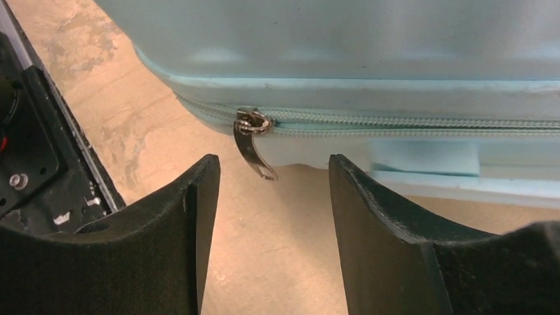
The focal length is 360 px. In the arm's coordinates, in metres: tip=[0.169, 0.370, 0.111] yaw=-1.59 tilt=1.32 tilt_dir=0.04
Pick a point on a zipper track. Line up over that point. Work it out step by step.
Zipper track: at (456, 124)
Spot straight below the gripper: (310, 207)
Gap right in the picture ~ 0.067 m
Gap up in the picture ~ 0.001 m
Picture right, in the arm's axes = (cos(yaw), sin(yaw)) = (cos(-1.59), sin(-1.59)) = (-0.019, -1.000)
Picture up, in the arm's axes = (-sin(yaw), cos(yaw)) = (1.000, -0.019)
Move = gap right * picture right + gap up * picture up = 0.067 * (-0.019, -1.000) + 0.001 * (1.000, -0.019) = (0.000, -0.067) m
Goal = tip + move = (0.169, 0.370) + (0.000, -0.067) = (0.169, 0.303) m
Distance to move = sqrt(0.000**2 + (-0.067)**2) = 0.067 m
Lined up before moving (within 0.02 m)? 0.067 >= 0.02, so no
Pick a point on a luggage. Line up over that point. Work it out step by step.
Luggage: at (334, 22)
Spot straight below the gripper: (310, 207)
Gap right in the picture ~ 0.032 m
Gap up in the picture ~ 0.014 m
Picture right, in the arm's axes = (cos(yaw), sin(yaw)) = (cos(-1.59), sin(-1.59)) = (-0.019, -1.000)
Picture up, in the arm's axes = (-sin(yaw), cos(yaw)) = (1.000, -0.019)
Move = gap right * picture right + gap up * picture up = 0.032 * (-0.019, -1.000) + 0.014 * (1.000, -0.019) = (0.013, -0.032) m
Goal = tip + move = (0.169, 0.370) + (0.013, -0.032) = (0.182, 0.338) m
Distance to move = sqrt(0.013**2 + (-0.032)**2) = 0.035 m
Lined up before moving (within 0.02 m)? 0.035 >= 0.02, so no
